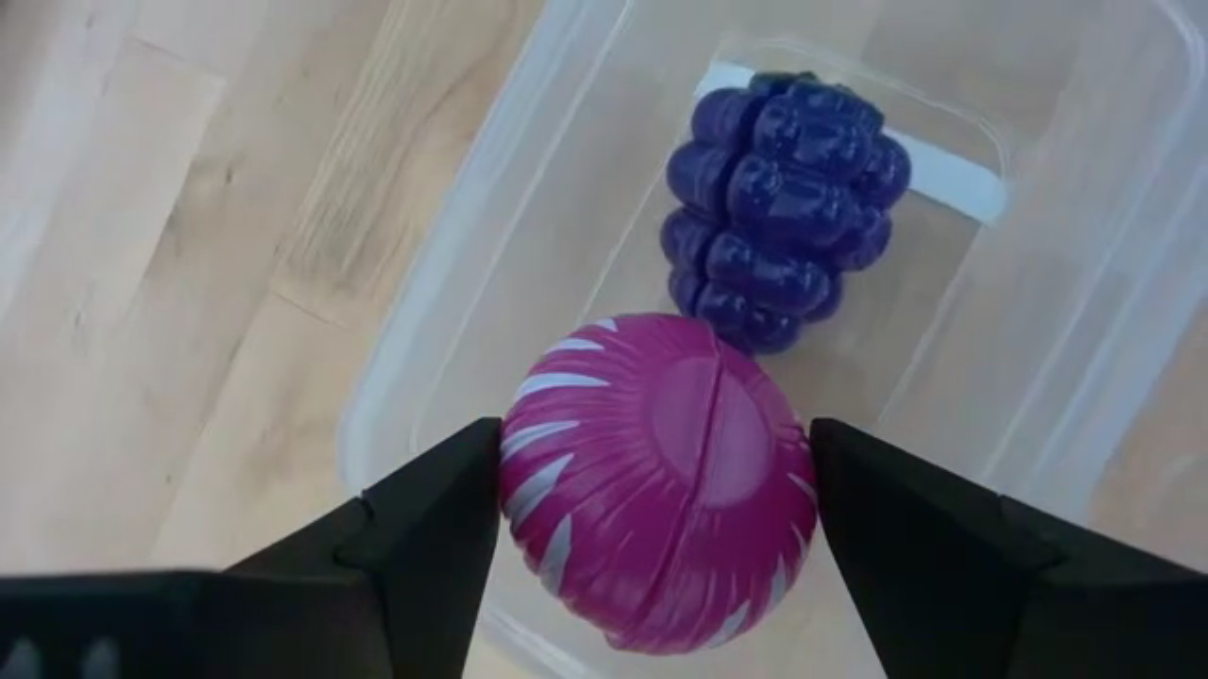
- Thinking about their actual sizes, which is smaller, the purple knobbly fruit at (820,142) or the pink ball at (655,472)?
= purple knobbly fruit
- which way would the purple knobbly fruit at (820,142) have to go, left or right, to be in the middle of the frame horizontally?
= left
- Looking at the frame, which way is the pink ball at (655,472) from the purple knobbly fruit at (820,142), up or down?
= down
